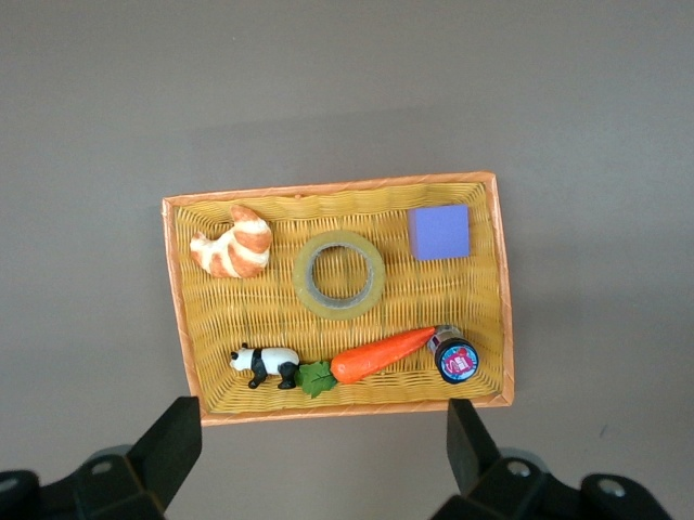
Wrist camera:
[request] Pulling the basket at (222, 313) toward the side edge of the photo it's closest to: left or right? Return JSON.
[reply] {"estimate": "left"}
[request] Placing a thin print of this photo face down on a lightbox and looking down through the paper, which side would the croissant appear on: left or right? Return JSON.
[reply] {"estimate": "right"}
